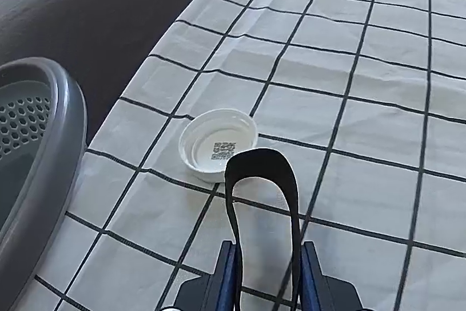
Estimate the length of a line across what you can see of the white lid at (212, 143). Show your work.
Actual size: about 4.0 cm
Opposite edges: (189, 169), (242, 113)
Size in the image = sqrt((242 - 189)^2 + (169 - 113)^2) = 77 px
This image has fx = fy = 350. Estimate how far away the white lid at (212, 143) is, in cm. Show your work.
Distance from the camera = focal length * actual size / size in the image = 350 * 4.0 / 77 = 18.2 cm
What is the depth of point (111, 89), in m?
0.49
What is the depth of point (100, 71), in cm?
46.0
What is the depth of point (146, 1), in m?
0.51
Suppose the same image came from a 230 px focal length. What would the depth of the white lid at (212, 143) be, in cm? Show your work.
Distance from the camera = focal length * actual size / size in the image = 230 * 4.0 / 77 = 11.9 cm
